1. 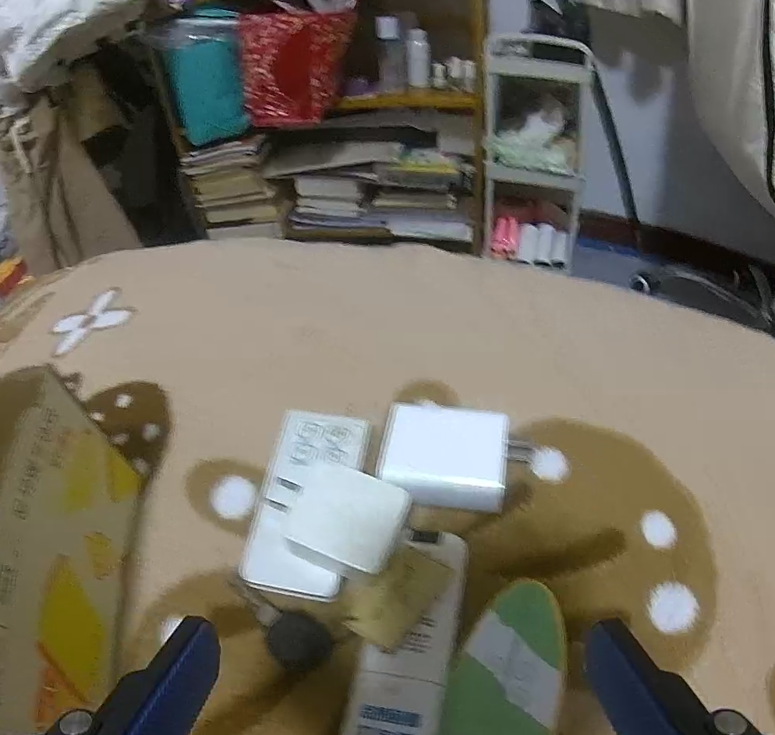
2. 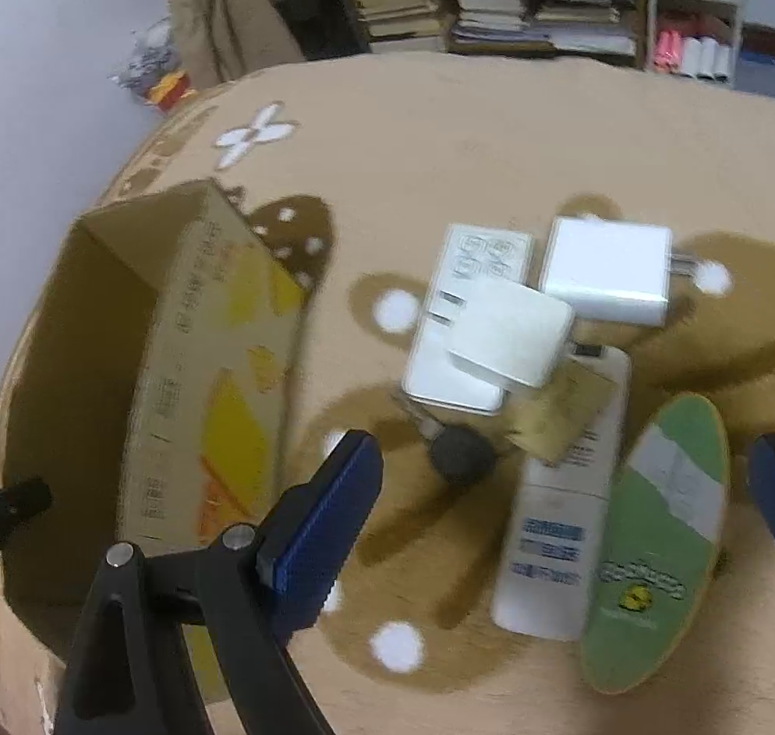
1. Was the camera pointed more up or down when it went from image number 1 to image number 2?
down
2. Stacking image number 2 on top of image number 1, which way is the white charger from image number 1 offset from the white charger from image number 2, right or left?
left
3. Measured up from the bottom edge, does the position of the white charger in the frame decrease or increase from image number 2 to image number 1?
decrease
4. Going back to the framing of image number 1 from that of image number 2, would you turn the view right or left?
right
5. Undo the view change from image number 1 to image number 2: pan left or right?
right
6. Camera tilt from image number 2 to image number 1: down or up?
up
